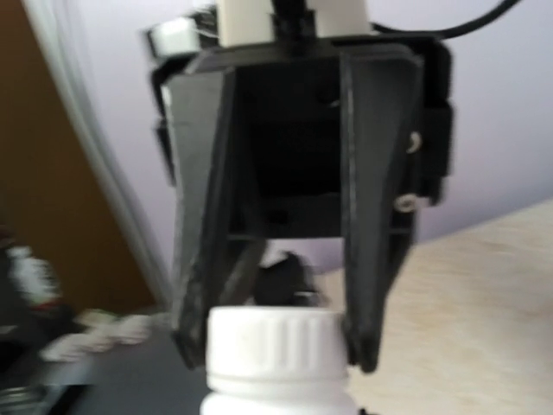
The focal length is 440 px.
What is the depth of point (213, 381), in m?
0.08
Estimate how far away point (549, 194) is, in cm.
79.9
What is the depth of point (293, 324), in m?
0.08
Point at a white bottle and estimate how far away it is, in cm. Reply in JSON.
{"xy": [277, 360], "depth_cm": 7.3}
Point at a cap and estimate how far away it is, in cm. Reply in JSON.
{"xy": [256, 343], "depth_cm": 7.5}
